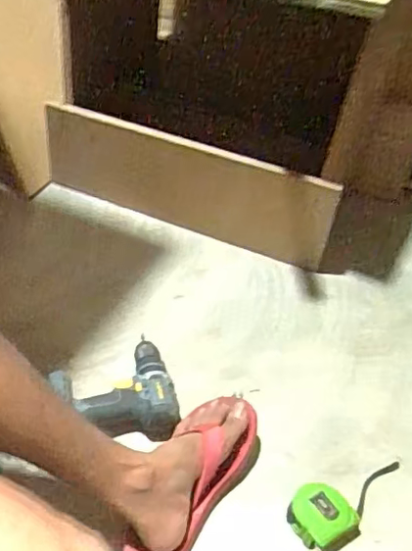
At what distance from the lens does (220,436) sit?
2.442ft

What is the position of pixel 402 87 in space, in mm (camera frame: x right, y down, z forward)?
(360, -346, 1185)

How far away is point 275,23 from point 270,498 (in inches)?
26.78

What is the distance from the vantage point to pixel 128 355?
0.917m

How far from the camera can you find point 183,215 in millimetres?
1241

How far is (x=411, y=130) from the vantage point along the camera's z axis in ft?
4.139

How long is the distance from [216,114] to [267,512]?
712 mm

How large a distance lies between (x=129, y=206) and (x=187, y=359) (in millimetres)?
446

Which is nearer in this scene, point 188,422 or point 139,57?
point 188,422

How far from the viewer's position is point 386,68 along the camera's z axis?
112.6 centimetres

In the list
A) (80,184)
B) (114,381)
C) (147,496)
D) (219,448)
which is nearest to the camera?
(147,496)

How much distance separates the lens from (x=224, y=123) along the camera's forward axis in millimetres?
1123

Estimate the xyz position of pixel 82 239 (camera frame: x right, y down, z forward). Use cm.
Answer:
(-25.1, -7.1, 114.6)

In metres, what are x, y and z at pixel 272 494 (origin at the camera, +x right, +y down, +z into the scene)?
(0.090, 0.303, 0.786)

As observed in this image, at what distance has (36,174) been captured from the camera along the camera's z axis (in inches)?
50.41

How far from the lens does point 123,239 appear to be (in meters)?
1.158

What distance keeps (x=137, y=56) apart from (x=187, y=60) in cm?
10.4

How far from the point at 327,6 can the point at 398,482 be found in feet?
2.152

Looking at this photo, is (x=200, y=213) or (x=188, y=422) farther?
(x=200, y=213)

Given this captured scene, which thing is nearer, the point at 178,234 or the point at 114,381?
the point at 114,381

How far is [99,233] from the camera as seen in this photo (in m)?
1.165

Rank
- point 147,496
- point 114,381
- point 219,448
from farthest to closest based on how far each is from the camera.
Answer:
point 114,381, point 219,448, point 147,496

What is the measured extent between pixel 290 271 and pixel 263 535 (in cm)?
54.0
